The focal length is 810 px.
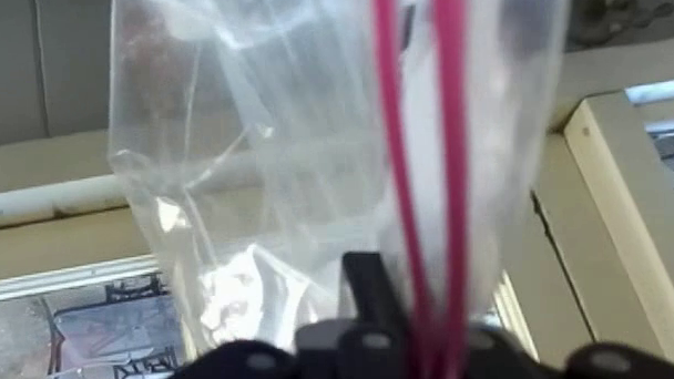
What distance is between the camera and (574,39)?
0.782m

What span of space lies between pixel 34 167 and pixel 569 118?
445 millimetres

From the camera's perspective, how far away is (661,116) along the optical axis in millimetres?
737

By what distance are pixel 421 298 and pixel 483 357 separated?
0.016 meters

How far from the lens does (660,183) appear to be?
673 mm

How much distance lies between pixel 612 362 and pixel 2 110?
0.672m

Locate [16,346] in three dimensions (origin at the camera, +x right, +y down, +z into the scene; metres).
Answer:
(-0.261, 0.128, 0.630)

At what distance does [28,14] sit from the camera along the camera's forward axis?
2.462ft

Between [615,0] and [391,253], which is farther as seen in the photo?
[615,0]

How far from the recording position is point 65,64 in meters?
0.727

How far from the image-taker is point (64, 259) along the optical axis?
63.4cm

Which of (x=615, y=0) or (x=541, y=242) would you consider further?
(x=615, y=0)

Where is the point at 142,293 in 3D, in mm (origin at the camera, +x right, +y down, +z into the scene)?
(-163, 87, 662)

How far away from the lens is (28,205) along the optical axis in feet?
2.043

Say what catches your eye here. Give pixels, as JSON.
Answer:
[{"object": "bag", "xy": [254, 83]}]

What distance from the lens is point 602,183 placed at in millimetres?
698

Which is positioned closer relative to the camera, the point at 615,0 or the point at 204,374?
the point at 204,374

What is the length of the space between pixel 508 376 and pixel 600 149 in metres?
0.608
